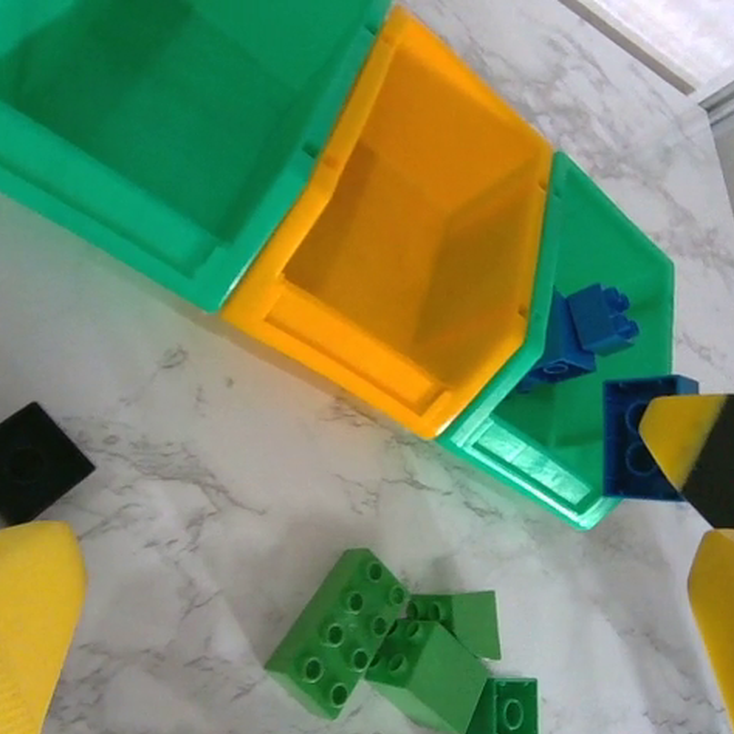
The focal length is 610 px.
Operator: Estimate how far the blue lego @ column 620, row 449 sits to the left or right of the gripper tips. I need it in inches.
Robot: About 3.7 inches right.
Operator: Teleop check — nudging the hand 8 inches forward, would it still be short of the blue lego @ column 620, row 449? (Y/N)
Robot: N
Operator: How far laterally do the gripper fingers have to travel to be aligned with the green bin @ column 150, row 140 (inches)?
Robot: Around 4.5 inches left.
Operator: The green bin @ column 150, row 140: does the gripper go up or down in its camera picture to point straight at it?
Robot: Nudge it up.
